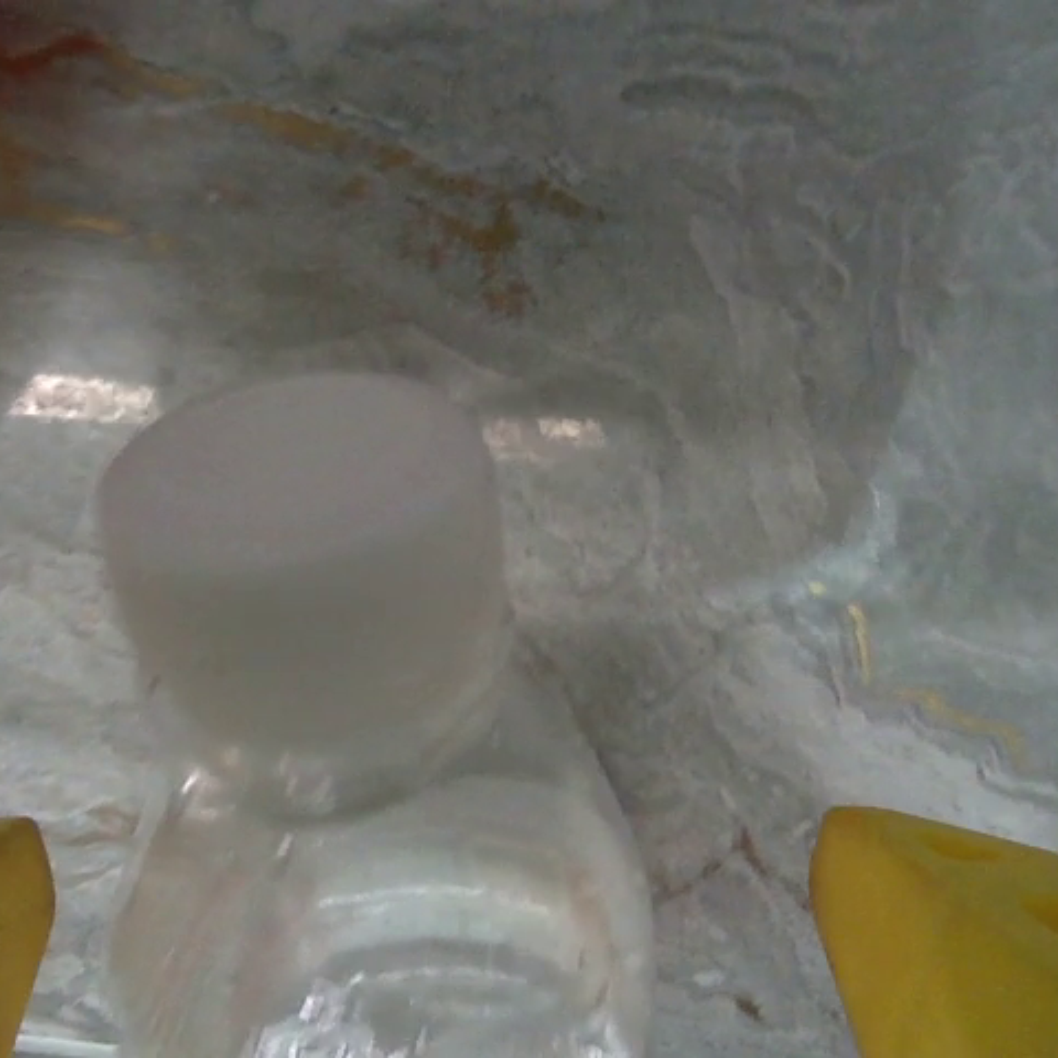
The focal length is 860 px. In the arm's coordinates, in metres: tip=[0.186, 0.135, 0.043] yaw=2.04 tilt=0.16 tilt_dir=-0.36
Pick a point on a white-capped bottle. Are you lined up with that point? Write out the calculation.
White-capped bottle: pixel (384, 869)
Spot straight below the gripper: (452, 707)
Error right in the image ≈ -0.010 m
Error up in the image ≈ -0.030 m
Image right, in the arm's axes = (cos(yaw), sin(yaw)) = (cos(2.04), sin(2.04)) = (-0.452, 0.892)
Image up, in the arm's axes = (-sin(yaw), cos(yaw)) = (-0.892, -0.452)
Move = error right × image right + error up × image up = -0.010 × (-0.452, 0.892) + (-0.030) × (-0.892, -0.452) = (0.031, 0.005) m
Target = tip + move = (0.186, 0.135) + (0.031, 0.005) = (0.217, 0.140) m
Length of the move = √(0.031² + 0.005²) = 0.031 m
Lined up (within 0.02 m)? 0.031 ≥ 0.02, so no
